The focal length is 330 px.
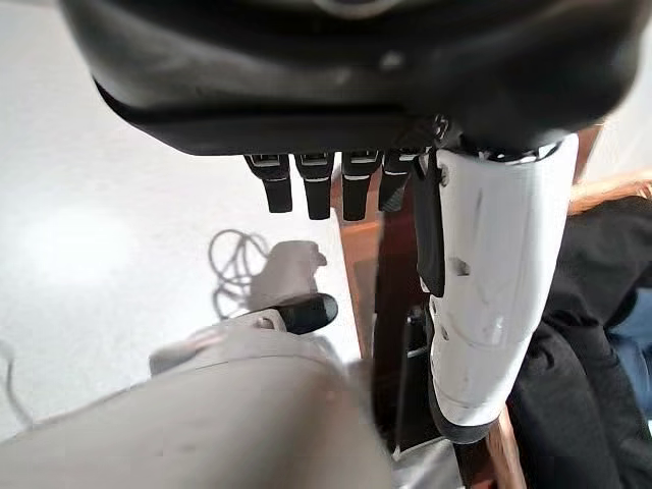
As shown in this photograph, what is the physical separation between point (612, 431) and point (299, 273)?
0.468m

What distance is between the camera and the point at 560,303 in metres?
0.328

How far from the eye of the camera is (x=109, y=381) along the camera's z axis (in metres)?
0.560

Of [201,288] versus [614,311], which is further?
[201,288]

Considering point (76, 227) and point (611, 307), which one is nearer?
point (611, 307)

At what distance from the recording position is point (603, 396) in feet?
0.809

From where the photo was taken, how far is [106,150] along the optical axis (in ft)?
1.976

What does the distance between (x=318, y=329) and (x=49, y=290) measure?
0.467 meters

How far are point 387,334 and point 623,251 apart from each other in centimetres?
29.6

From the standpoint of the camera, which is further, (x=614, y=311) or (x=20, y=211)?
(x=20, y=211)

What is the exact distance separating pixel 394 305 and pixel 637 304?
10.39 inches

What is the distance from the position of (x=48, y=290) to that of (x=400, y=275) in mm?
594

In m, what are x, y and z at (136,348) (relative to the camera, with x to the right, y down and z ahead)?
(-0.345, 0.191, 0.567)

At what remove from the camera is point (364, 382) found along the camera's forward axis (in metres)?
0.606

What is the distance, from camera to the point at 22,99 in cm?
58.3

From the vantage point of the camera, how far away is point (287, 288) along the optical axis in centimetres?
60.6

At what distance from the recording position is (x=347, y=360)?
605 millimetres

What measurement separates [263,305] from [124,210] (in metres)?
0.300

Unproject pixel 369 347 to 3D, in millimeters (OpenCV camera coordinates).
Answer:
(62, 204, 612)

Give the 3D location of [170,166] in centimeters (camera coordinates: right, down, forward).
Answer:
(-31.1, -13.4, 61.8)

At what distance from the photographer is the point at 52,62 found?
60.8 centimetres
